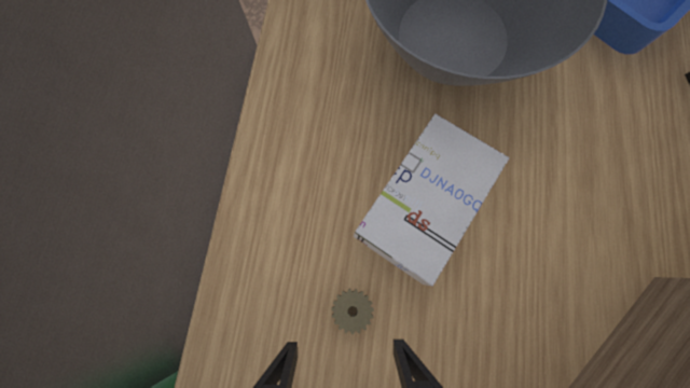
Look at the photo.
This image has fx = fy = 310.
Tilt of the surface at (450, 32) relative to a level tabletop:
0°
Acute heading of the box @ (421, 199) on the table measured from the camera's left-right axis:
55°
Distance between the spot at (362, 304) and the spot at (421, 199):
83 mm
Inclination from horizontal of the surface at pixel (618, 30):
90°
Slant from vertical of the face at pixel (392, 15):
33°
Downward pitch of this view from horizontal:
76°
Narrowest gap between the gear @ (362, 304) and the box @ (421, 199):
29 mm
